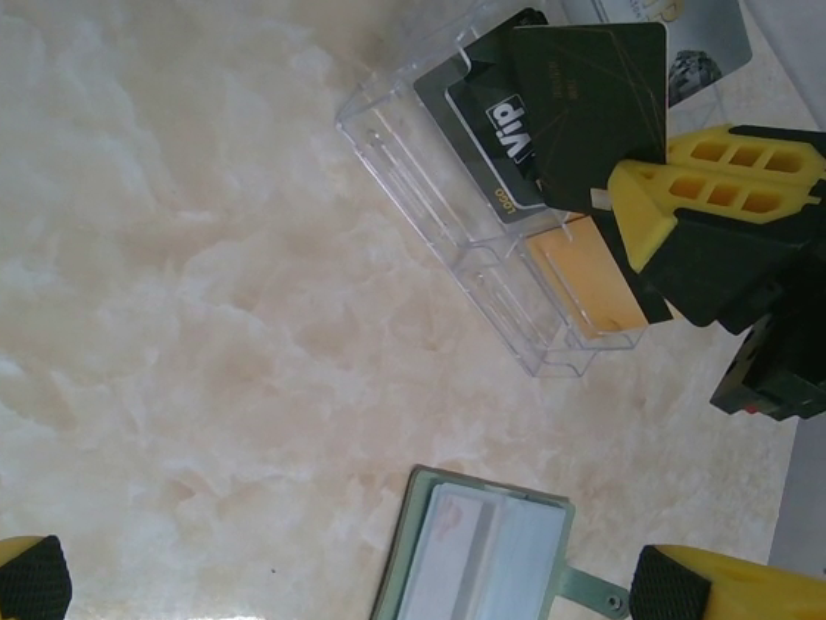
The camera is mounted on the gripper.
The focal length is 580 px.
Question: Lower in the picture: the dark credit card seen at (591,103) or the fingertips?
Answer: In the picture, the fingertips appear lower than the dark credit card seen at (591,103).

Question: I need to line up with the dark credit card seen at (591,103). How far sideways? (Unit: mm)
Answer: Approximately 90 millimetres to the right.

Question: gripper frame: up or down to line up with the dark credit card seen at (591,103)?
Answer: In gripper coordinates, the vertical direction toward the dark credit card seen at (591,103) is up.

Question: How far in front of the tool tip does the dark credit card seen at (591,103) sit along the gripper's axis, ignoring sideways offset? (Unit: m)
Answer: Something like 0.167 metres.

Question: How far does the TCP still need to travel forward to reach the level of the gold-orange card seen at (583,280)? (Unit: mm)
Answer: Roughly 223 millimetres ahead of the tips.

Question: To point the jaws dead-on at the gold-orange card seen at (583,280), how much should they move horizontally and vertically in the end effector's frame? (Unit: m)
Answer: Move the gripper 0.123 metres to the right and 0.025 metres down.

